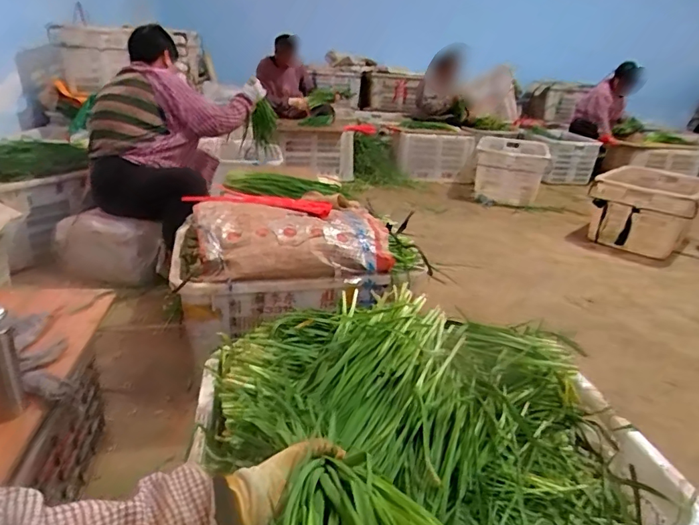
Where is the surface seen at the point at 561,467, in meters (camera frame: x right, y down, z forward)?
(0.340, 0.328, 0.771)

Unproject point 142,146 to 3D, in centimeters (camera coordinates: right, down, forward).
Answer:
(-80.0, -44.6, 185.5)

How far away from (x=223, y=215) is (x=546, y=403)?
88.7 cm

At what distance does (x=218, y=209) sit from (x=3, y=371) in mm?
641

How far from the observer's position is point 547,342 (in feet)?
3.017

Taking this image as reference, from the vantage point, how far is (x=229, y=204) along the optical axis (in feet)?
4.363

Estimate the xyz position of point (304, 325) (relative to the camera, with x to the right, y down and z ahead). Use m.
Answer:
(-0.080, 0.111, 0.849)

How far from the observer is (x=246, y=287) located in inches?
46.18

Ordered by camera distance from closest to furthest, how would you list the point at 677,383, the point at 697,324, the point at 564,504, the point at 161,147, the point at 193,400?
the point at 564,504 < the point at 193,400 < the point at 677,383 < the point at 161,147 < the point at 697,324

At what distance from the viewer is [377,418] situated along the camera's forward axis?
68.5 cm

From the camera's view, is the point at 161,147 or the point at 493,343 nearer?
the point at 493,343

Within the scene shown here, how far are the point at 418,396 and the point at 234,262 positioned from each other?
615mm

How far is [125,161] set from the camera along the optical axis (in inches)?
75.39

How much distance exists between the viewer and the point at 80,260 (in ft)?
6.209

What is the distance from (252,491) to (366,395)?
278 millimetres

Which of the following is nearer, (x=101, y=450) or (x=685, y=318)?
(x=101, y=450)

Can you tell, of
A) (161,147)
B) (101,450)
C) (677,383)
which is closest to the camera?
(101,450)

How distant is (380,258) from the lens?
50.19 inches

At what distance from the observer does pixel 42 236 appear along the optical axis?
1919mm

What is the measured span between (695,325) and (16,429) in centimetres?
253.5

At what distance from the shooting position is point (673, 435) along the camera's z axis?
135.3 centimetres

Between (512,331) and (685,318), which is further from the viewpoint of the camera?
(685,318)

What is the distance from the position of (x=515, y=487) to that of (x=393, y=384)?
23.1 cm
